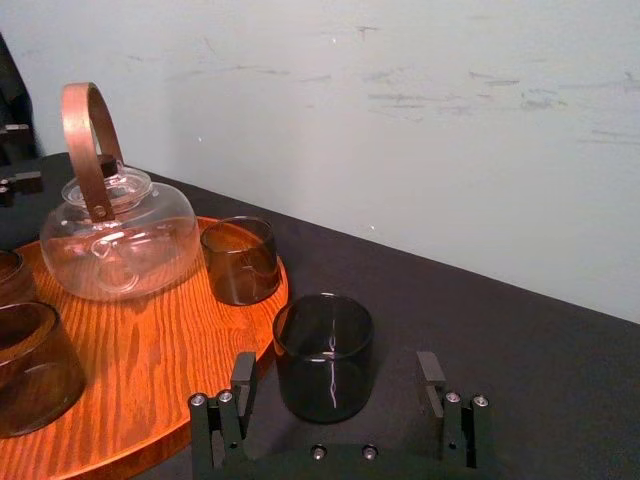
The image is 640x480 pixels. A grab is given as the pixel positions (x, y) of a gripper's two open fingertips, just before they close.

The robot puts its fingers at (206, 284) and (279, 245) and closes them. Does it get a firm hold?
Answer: Yes

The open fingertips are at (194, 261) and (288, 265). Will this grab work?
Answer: Yes

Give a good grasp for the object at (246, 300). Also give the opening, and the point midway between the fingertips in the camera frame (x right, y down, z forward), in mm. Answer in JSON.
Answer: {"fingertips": [[200, 258], [285, 262]], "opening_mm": 81, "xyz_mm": [-74, 13, 364]}

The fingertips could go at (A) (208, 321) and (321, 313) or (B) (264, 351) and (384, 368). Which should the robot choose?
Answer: B

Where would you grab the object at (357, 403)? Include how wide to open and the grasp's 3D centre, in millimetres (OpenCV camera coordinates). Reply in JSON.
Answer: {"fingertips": [[259, 359], [386, 355]], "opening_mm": 86, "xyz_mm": [1, 75, 266]}

